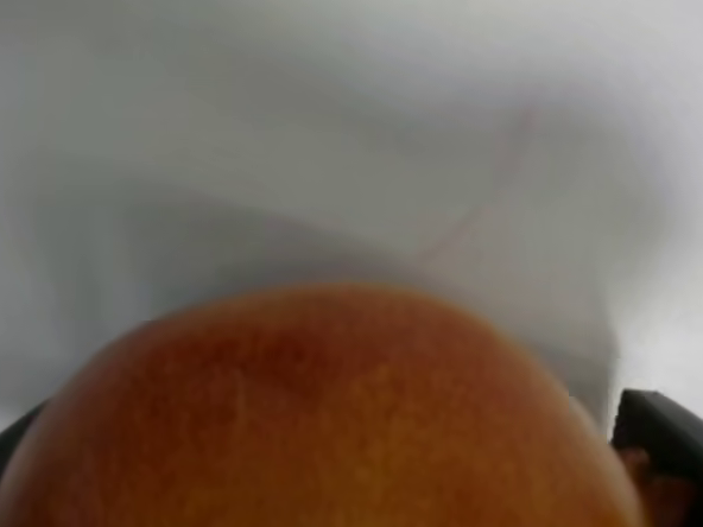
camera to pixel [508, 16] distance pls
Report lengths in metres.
About 0.109 metres.
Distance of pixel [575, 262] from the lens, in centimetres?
About 12.0 centimetres.
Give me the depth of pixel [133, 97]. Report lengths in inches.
About 4.4 inches.
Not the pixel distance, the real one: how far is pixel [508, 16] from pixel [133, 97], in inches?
About 2.3 inches.
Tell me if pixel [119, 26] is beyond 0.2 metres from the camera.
No.
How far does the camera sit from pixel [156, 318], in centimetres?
About 12.1 centimetres.
